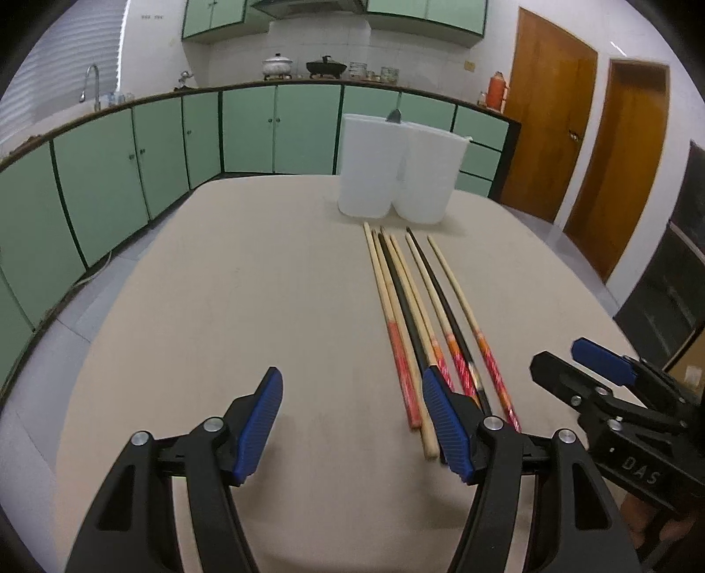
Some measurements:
[INFO] sensor-to-point at [367, 374] distance: 163 millimeters
[INFO] the point at [218, 366] or the beige table at [220, 309] farther away: the beige table at [220, 309]
[INFO] the point at [506, 314] vs the point at [527, 252] farther: the point at [527, 252]
[INFO] lens-to-point at [439, 420] distance: 91 millimeters
[INFO] shallower of the point at [477, 327] and the point at [324, 138]: the point at [477, 327]
[INFO] est. distance the point at [218, 366] to the beige table at [220, 309]: 52 millimeters
